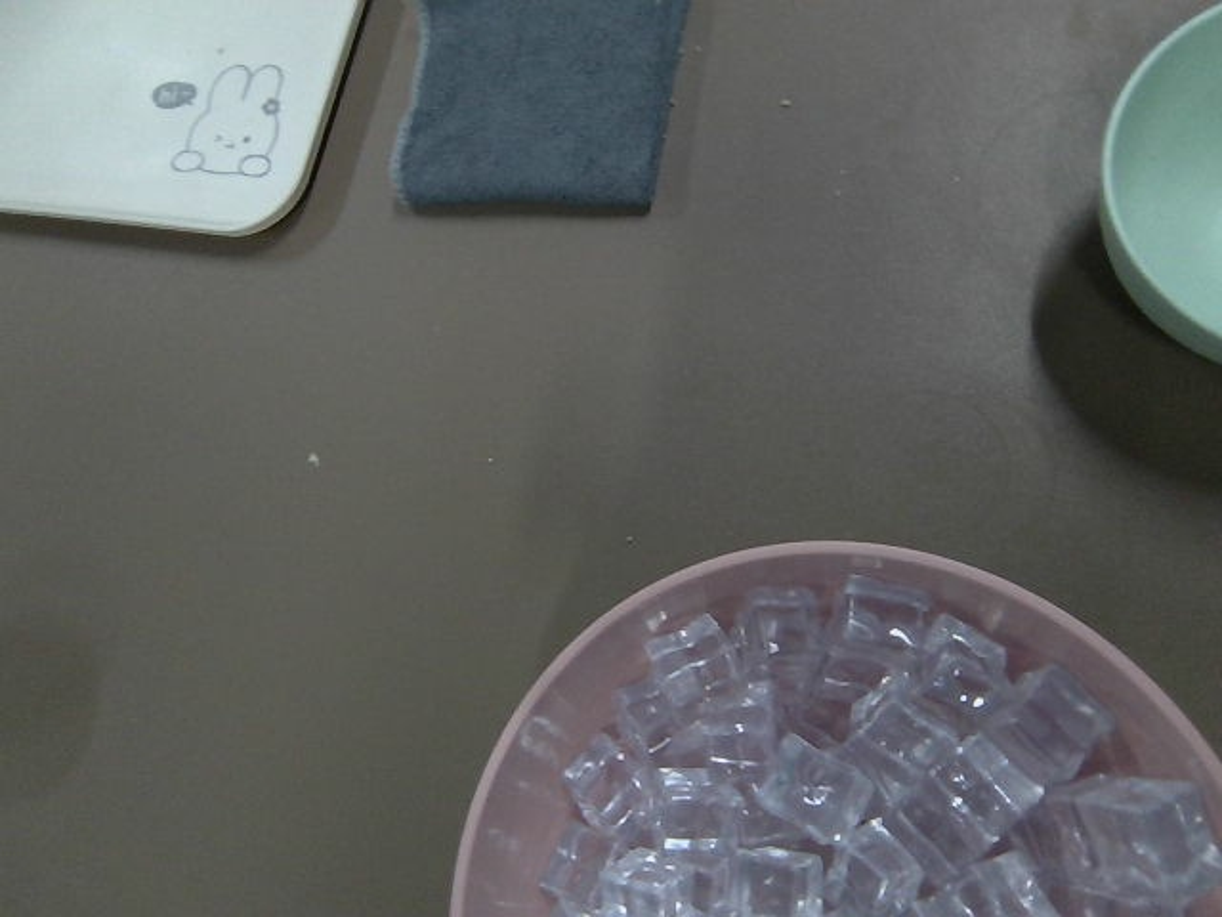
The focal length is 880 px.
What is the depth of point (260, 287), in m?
0.422
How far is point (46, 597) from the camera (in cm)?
40.9
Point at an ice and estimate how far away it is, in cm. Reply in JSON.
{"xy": [812, 791], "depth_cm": 25.8}
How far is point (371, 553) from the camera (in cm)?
37.4
